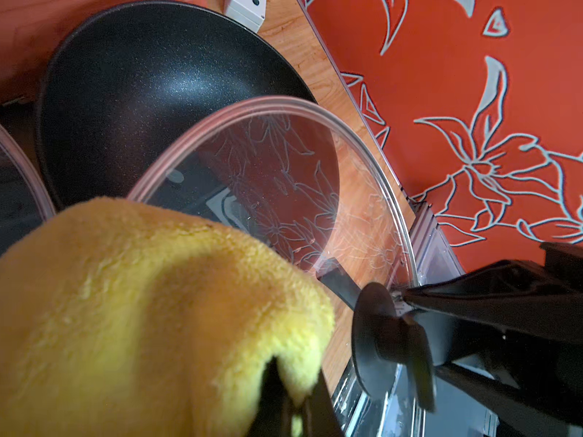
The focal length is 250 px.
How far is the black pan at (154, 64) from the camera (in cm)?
25.4
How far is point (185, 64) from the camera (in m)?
0.29
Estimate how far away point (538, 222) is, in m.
0.56
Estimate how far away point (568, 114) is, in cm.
43.2
